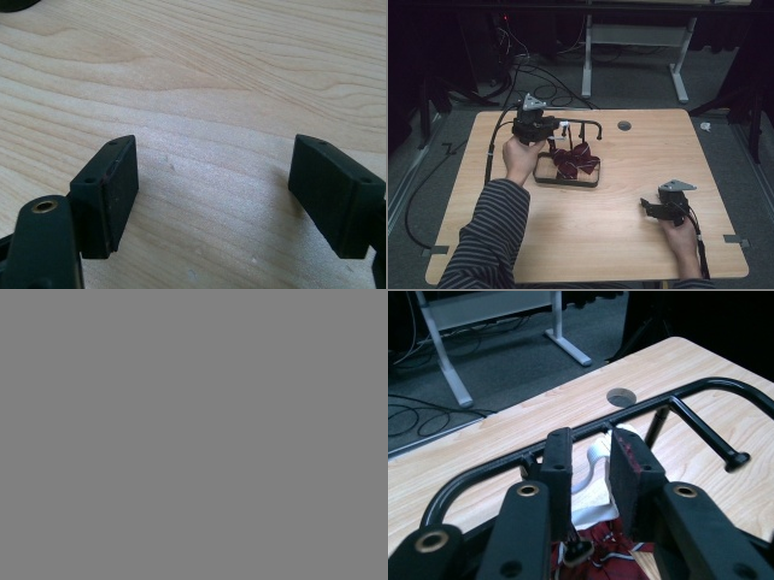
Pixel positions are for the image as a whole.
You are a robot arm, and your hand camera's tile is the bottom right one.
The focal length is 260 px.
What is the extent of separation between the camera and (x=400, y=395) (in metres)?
1.369

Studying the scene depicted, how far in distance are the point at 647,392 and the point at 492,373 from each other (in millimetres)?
1290

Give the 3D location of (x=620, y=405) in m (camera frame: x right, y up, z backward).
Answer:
(0.063, 0.048, -0.429)

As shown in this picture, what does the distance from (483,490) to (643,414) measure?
0.794 feet

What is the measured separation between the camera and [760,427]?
0.411m

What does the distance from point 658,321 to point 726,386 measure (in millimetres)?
1429

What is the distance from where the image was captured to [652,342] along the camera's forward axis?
150.9 cm

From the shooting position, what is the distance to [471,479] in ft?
0.362

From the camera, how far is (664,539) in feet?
0.236

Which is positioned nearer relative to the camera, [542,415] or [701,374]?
[542,415]

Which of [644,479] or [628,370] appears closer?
[644,479]

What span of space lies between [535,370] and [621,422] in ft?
4.974

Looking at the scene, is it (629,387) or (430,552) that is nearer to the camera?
(430,552)

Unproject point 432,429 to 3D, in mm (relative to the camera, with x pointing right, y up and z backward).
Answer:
(-721, 27, -1221)

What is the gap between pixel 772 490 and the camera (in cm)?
33.8

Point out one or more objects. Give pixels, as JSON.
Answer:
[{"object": "bow tie", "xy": [605, 546]}]

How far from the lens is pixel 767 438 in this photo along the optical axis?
0.397 m

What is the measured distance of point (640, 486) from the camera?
75mm
